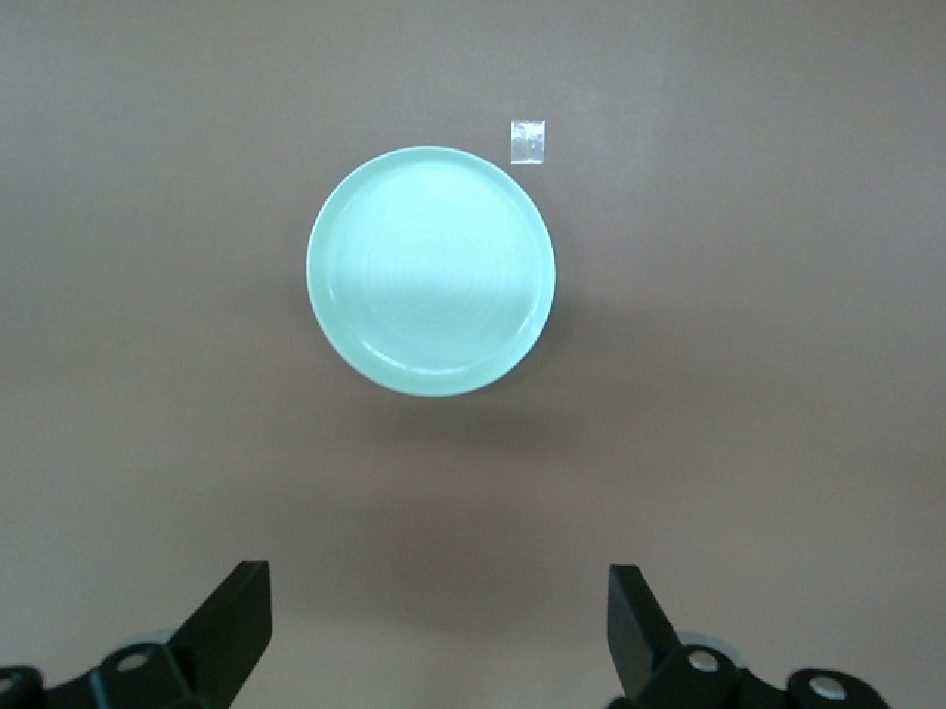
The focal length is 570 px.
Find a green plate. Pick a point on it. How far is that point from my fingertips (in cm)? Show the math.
Where the fingertips would meet: at (441, 577), depth ≈ 16.4 cm
Green plate: at (432, 259), depth ≈ 43.3 cm
Ahead = object depth − fingertip depth = 43.3 − 16.4 = 26.9 cm
Right of the fingertips ≈ -2.4 cm
Down from the fingertips ≈ -13.9 cm
Straight-line distance = √(ahead² + right² + down²) = √(26.9² + (-2.4)² + (-13.9)²) = 30.4 cm
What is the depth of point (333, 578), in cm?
51.5
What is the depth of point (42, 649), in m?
0.550
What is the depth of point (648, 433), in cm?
46.6
